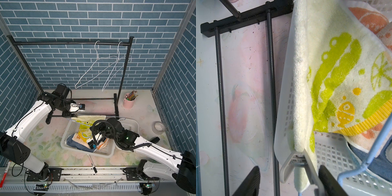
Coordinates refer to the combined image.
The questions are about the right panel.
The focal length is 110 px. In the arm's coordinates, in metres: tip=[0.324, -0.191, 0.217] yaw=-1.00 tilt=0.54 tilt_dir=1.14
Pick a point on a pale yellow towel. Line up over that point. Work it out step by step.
Pale yellow towel: at (330, 76)
Where the gripper would land: (312, 123)
Offset right in the image ≈ 0.039 m
Offset up in the image ≈ 0.095 m
Image right, in the arm's axes = (cos(yaw), sin(yaw)) = (cos(-1.00), sin(-1.00)) = (0.540, -0.841)
Image up, in the arm's axes = (-sin(yaw), cos(yaw)) = (0.841, 0.540)
Move = offset right × image right + offset up × image up = 0.039 × (0.540, -0.841) + 0.095 × (0.841, 0.540) = (0.101, 0.019) m
New position = tip + move = (0.324, -0.191) + (0.101, 0.019) = (0.425, -0.172) m
Distance to move = √(0.101² + 0.019²) = 0.103 m
Already lined up (within 0.02 m)? 0.103 ≥ 0.02, so no
